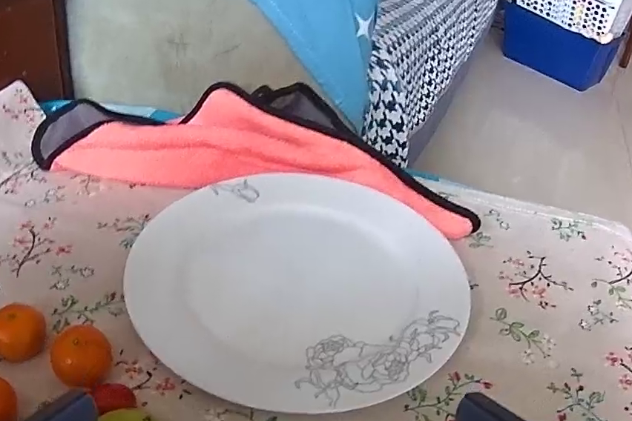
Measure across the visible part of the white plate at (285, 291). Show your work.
Actual span ≈ 20.2 cm
Opposite edges: (123, 285), (470, 301)
Span in the image = sqrt((470 - 123)^2 + (301 - 285)^2) = 347 px
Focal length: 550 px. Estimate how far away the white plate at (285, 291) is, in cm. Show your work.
Distance from the camera = focal length * actual span / span in the image = 550 * 20.2 / 347 = 32.0 cm
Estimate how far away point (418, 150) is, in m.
0.928
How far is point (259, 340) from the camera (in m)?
0.298
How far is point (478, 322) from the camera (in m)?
0.321
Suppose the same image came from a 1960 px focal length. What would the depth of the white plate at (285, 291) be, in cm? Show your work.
Distance from the camera = focal length * actual span / span in the image = 1960 * 20.2 / 347 = 114.1 cm
